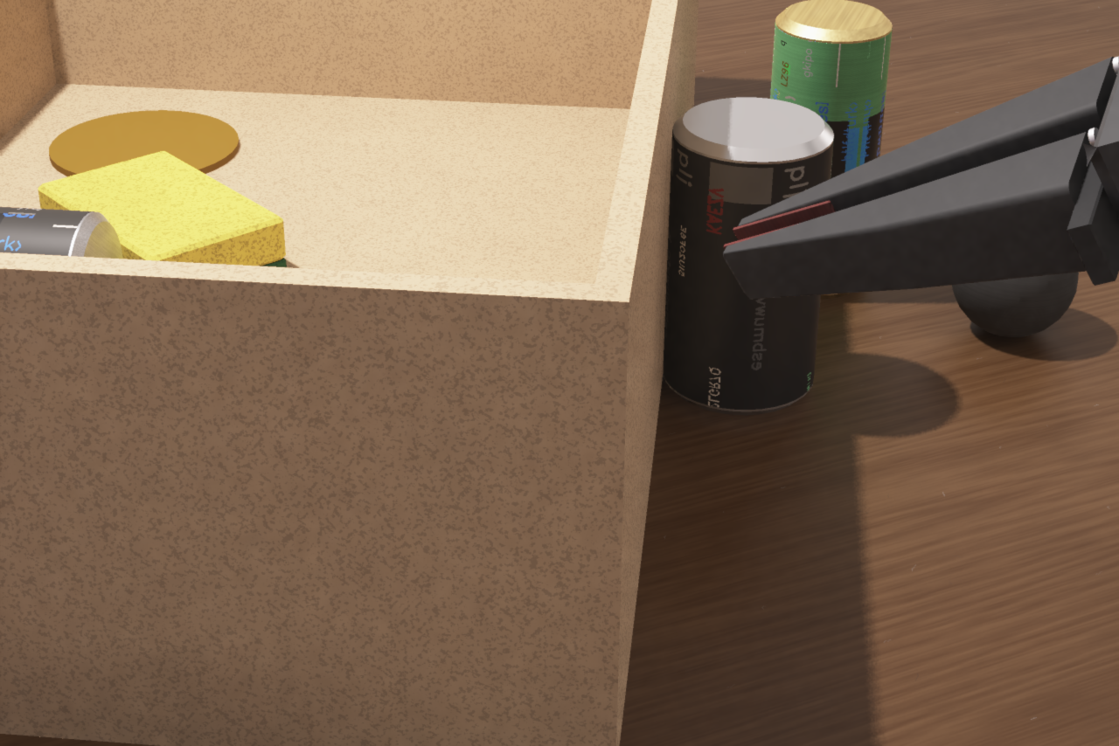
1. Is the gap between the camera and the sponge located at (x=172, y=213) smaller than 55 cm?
No
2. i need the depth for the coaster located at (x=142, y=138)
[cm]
104.8 cm.
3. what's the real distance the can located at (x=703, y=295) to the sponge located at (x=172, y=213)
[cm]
Close to 28.2 cm.
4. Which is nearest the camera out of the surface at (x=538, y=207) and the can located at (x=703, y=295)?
That would be the can located at (x=703, y=295).
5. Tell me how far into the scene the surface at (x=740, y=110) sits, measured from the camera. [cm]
Maybe 77.2 cm.
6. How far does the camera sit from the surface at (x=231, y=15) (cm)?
About 110.4 cm.
